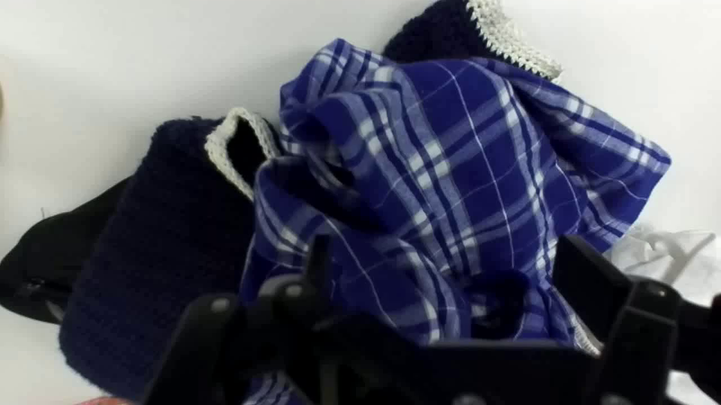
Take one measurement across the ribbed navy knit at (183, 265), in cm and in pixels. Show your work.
Actual size ≈ 10.6 cm
Edges: (107, 225), (232, 292)
Size in pixels = √((232 − 107)² + (292 − 225)²) = 142 px
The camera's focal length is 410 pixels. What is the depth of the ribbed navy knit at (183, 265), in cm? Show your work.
Distance from the camera = focal length × actual size ÷ size in pixels = 410 × 10.6 ÷ 142 = 30.6 cm
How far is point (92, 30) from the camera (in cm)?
30.4
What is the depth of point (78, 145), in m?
0.34
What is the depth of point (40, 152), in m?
0.33
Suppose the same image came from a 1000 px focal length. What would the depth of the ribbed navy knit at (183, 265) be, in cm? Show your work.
Distance from the camera = focal length × actual size ÷ size in pixels = 1000 × 10.6 ÷ 142 = 74.6 cm
